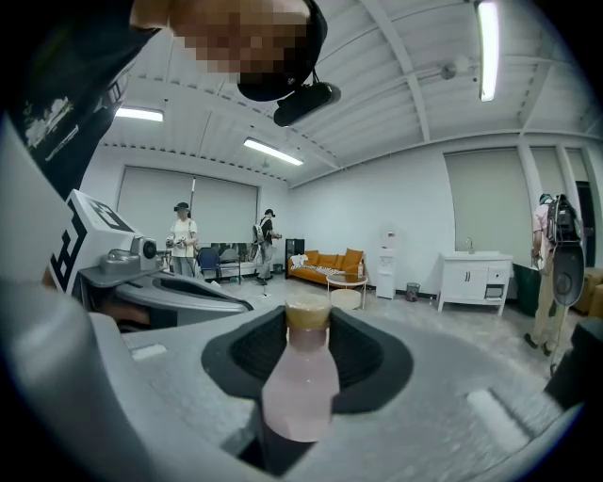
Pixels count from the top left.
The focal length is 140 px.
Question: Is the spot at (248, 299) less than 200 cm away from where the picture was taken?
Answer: no

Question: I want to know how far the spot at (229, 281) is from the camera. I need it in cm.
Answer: 361.0 cm

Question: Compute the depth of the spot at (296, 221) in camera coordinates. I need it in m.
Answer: 4.989 m

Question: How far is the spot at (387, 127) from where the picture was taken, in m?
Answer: 2.075 m

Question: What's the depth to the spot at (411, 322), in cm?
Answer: 154.0 cm

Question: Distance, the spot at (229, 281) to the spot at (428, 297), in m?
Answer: 4.722 m

